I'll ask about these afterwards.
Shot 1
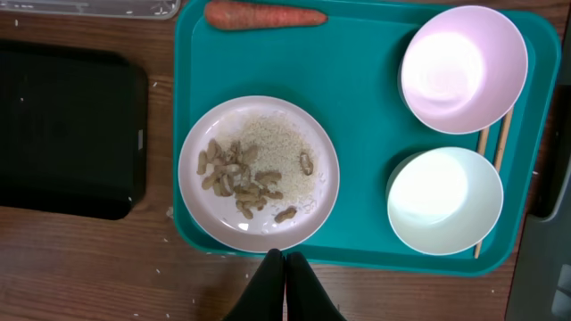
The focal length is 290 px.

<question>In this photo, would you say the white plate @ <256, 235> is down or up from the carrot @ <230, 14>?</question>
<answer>down</answer>
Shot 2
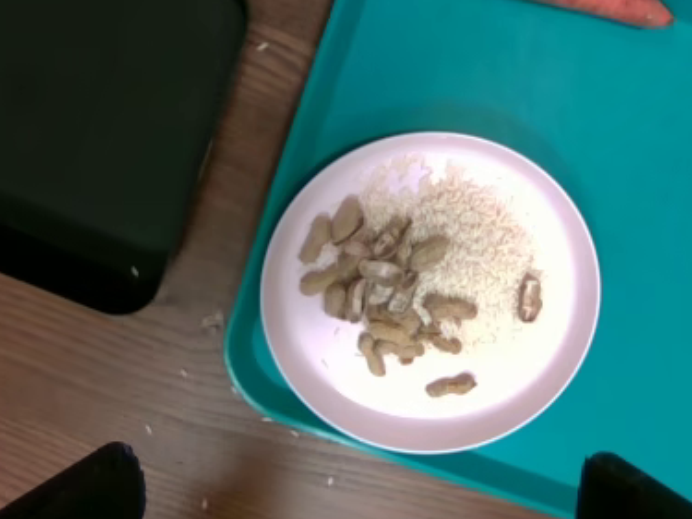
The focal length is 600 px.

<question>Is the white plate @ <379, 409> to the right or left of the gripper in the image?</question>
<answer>right</answer>
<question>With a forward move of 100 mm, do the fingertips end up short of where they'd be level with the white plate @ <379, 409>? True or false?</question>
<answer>true</answer>
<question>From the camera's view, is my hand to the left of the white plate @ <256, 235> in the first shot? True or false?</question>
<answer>false</answer>
